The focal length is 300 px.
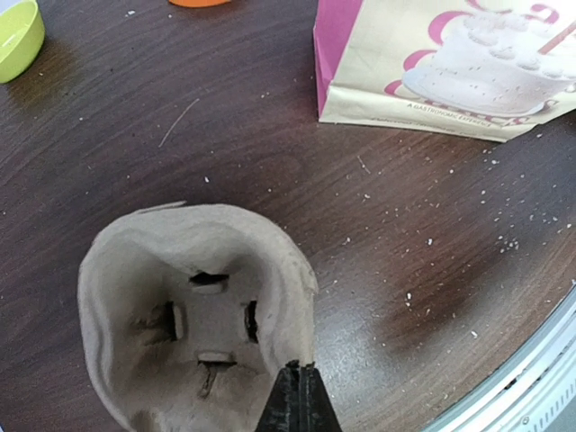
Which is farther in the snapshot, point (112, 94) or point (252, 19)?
point (252, 19)

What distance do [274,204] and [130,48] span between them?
23.0cm

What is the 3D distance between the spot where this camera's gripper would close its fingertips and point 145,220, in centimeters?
9.2

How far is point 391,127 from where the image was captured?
0.257 metres

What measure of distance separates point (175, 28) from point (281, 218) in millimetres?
230

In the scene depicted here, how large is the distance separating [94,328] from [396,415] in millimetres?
244

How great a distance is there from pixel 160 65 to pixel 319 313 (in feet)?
0.885

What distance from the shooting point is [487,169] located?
0.263 meters

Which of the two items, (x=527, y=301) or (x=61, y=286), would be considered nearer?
(x=61, y=286)

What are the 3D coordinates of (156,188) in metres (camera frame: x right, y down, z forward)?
(-0.116, -0.030, 0.231)

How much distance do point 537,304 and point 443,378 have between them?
0.140m

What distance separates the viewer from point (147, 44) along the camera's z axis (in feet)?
0.814

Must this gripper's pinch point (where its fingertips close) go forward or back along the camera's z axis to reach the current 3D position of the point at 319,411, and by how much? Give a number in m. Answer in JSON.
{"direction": "back", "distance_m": 0.029}

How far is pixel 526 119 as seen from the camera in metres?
0.189

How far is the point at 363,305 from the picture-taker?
0.765 feet

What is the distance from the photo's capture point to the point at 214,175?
0.237 m

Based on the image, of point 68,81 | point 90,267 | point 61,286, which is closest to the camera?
point 90,267

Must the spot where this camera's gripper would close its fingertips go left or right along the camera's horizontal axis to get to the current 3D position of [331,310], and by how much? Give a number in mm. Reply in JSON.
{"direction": "right", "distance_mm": 27}

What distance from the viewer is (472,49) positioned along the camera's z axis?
4.90 inches

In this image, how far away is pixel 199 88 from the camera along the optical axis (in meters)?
0.246

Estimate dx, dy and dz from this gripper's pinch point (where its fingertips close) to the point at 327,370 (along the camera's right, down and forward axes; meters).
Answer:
(0.024, 0.065, 0.130)

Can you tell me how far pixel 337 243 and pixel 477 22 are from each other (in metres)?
0.182

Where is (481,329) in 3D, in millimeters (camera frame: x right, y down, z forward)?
(177, 100, 240)

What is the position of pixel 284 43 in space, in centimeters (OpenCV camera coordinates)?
(-1.1, -17.7, 26.0)

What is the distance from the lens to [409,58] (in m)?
0.146

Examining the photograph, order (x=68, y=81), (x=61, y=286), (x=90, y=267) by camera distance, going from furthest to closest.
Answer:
(x=68, y=81) → (x=61, y=286) → (x=90, y=267)
